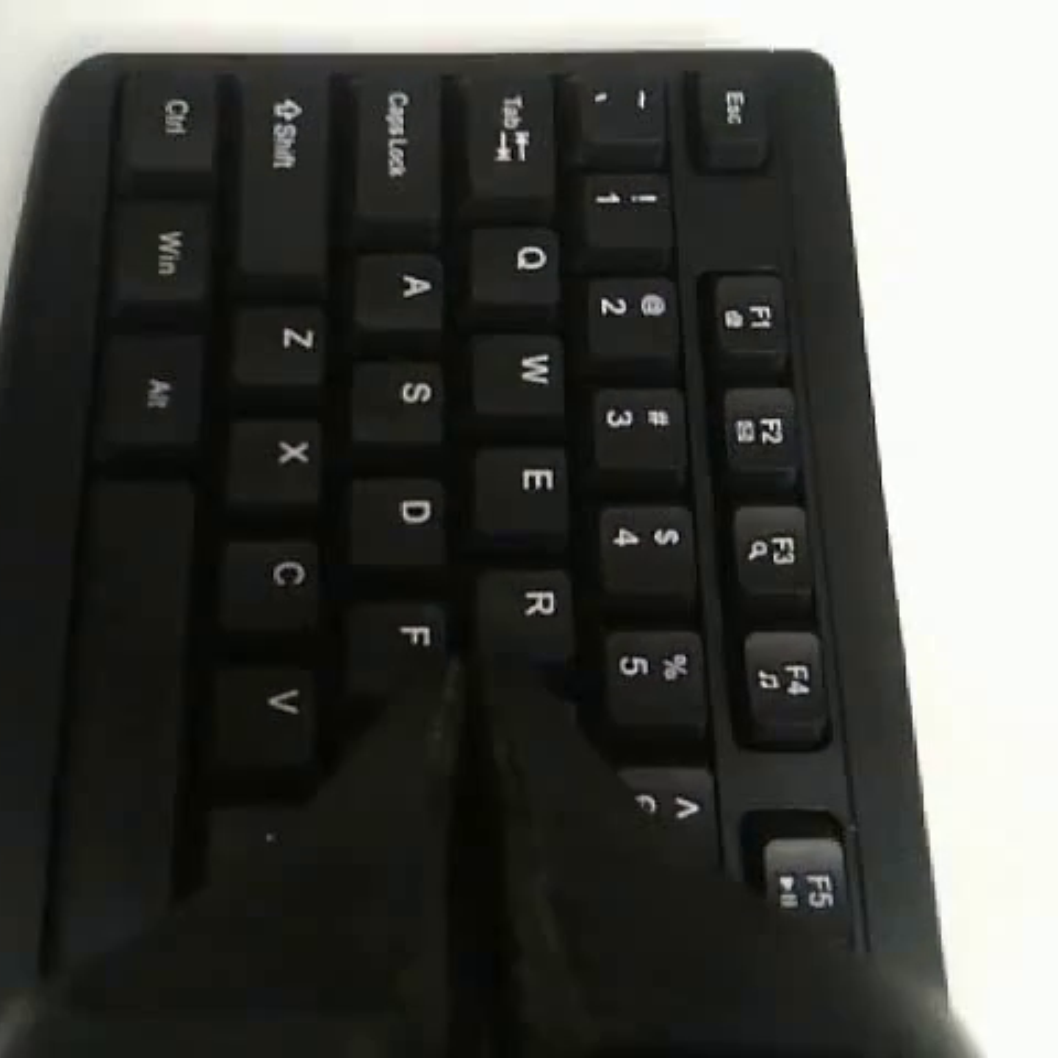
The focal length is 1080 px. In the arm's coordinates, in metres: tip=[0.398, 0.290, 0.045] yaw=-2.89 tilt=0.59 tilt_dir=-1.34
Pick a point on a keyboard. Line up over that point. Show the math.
Keyboard: at (406, 362)
Where the gripper would land: (457, 778)
Offset right in the image ≈ -0.009 m
Offset up in the image ≈ 0.064 m
Image right, in the arm's axes = (cos(yaw), sin(yaw)) = (cos(-2.89), sin(-2.89)) = (-0.969, -0.249)
Image up, in the arm's axes = (-sin(yaw), cos(yaw)) = (0.249, -0.969)
Move = offset right · image right + offset up · image up = -0.009 · (-0.969, -0.249) + 0.064 · (0.249, -0.969) = (0.025, -0.060) m
New position = tip + move = (0.398, 0.290) + (0.025, -0.060) = (0.423, 0.230) m
Distance to move = √(0.025² + (-0.060)²) = 0.065 m
Lined up to begin with (within 0.02 m)? 0.065 ≥ 0.02, so no
